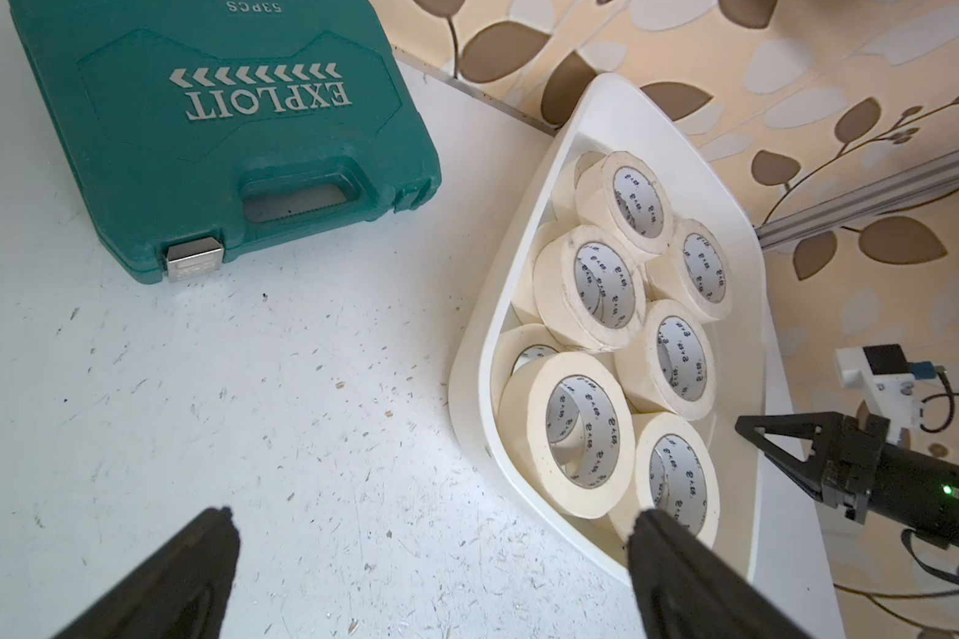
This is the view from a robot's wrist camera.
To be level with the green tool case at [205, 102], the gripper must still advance 22.9 cm.
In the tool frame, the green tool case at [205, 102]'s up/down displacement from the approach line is 7.3 cm up.
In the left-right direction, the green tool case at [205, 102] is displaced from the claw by 14.9 cm to the left.
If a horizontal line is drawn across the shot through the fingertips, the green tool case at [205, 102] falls above it.
